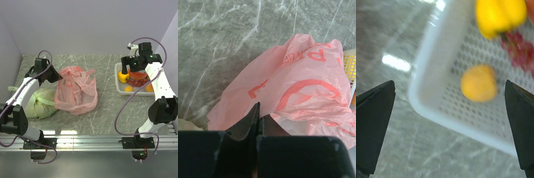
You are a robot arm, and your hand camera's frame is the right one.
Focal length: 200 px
Q1. Tell me whether the fake fruits at pixel (499, 3) is left or right of the end effector.
A1. right

Q2. Checking alignment with the white basket at pixel (429, 62): does the arm go left or right?
A2. left

Q3. How much does the wrist need to advance for the fingertips to be even with the fake fruits at pixel (499, 3)? Answer in m. Leave out the unit.
A3. 0.156

Q4. would 0.2 m of forward travel leave the gripper short of the white basket at pixel (429, 62)
Yes or no?
A4. no

